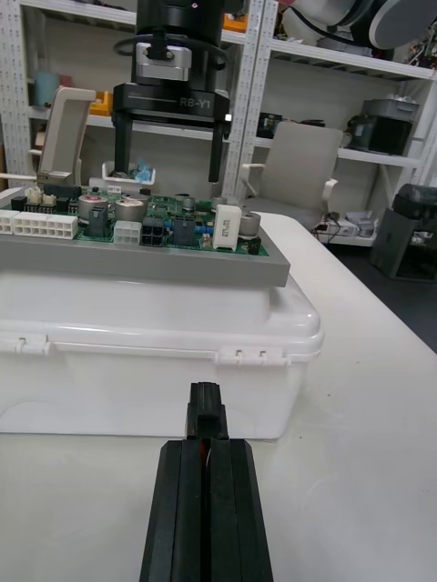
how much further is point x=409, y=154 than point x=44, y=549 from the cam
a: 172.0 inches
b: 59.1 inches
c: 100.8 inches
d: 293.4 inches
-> c
